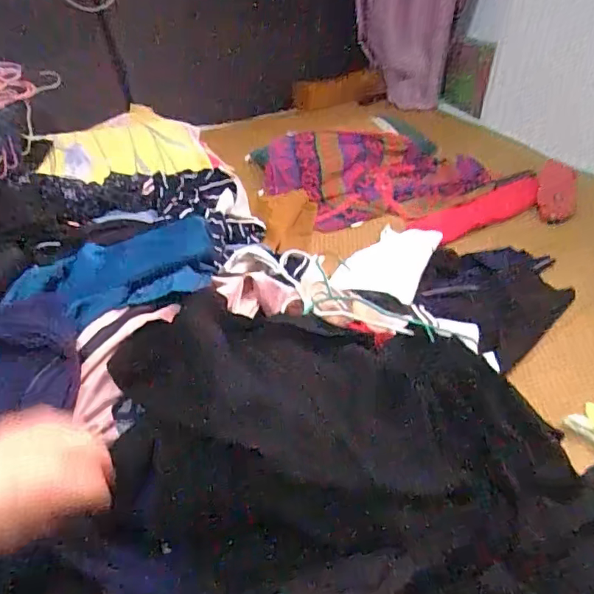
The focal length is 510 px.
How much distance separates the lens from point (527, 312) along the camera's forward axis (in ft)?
3.288

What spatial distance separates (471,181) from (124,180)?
2.928ft

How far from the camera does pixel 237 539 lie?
558mm

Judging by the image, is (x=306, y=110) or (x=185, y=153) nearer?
(x=185, y=153)

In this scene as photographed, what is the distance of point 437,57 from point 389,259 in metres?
1.253

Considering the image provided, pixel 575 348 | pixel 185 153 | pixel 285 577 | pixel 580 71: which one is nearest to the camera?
pixel 285 577

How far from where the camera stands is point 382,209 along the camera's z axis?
1265 millimetres

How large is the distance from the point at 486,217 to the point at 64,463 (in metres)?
1.121

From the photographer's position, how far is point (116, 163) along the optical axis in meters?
1.213

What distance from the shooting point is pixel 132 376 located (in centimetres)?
56.6

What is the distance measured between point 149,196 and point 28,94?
44.1 centimetres

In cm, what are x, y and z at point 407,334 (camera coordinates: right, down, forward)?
(15.6, 5.3, 71.5)

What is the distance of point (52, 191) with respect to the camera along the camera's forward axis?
92.1 cm

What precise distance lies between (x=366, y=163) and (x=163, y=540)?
3.637 feet

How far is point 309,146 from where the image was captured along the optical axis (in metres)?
1.386

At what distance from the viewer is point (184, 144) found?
126.7cm

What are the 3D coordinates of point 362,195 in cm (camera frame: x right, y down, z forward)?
(16.5, -25.6, 128.7)

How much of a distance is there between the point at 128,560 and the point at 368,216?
3.066ft

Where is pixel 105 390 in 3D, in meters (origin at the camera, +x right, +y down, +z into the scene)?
(-0.210, 0.103, 0.558)

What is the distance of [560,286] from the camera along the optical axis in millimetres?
1053

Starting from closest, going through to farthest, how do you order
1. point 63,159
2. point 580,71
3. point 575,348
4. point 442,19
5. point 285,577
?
point 285,577 → point 575,348 → point 63,159 → point 580,71 → point 442,19

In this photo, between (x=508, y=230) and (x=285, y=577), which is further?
(x=508, y=230)

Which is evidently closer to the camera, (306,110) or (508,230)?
(508,230)
